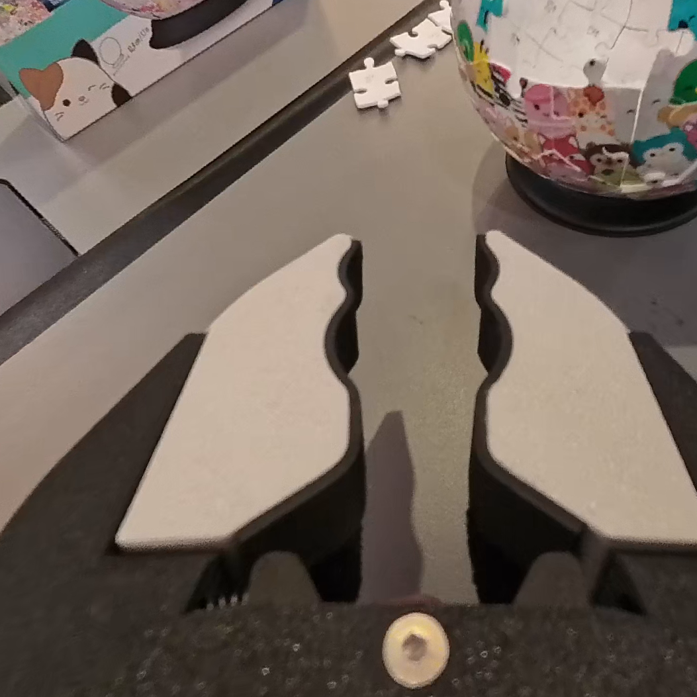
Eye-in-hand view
[request] How far off is the half-built puzzle ball at (683, 70) from the spot at pixel (554, 259)? Answer in a sentence.
[reply] The Euclidean distance from the spot at pixel (554, 259) to the half-built puzzle ball at (683, 70) measures 8.9 cm.
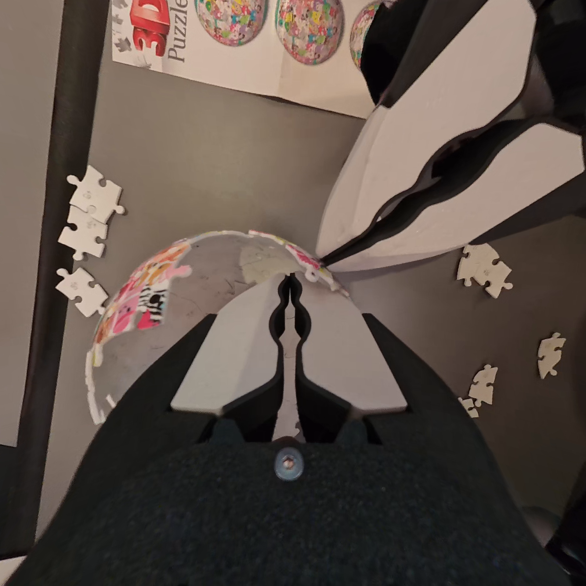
[request] How far off is the printed sheet at (253, 47) from the spot at pixel (541, 17)? Answer in a sentence.
[reply] The Euclidean distance from the spot at pixel (541, 17) to the printed sheet at (253, 47) measures 15.4 cm.
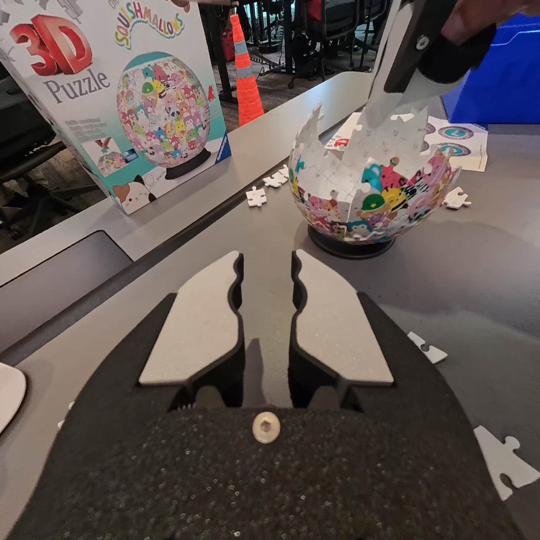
[request] How far off is the half-built puzzle ball at (371, 187) from the box at (117, 96)? Answer in a sentence.
[reply] The Euclidean distance from the box at (117, 96) to the half-built puzzle ball at (371, 187) measures 27.5 cm.
